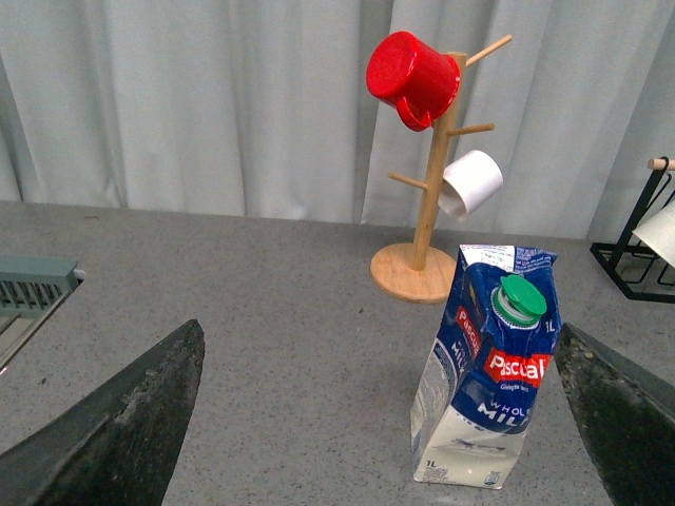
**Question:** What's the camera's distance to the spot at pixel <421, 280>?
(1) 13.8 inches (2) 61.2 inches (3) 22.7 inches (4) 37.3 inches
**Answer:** 3

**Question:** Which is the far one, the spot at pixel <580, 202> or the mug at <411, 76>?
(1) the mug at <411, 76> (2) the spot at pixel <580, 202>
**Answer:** 2

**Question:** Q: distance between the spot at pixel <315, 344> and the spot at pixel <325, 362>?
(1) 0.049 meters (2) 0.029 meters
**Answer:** 2

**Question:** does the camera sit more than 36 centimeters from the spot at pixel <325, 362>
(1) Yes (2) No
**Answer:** 1

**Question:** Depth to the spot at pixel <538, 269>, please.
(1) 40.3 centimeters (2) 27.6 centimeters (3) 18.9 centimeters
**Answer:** 2

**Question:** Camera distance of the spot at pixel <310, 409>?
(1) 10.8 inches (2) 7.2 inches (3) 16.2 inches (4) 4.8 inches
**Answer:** 3

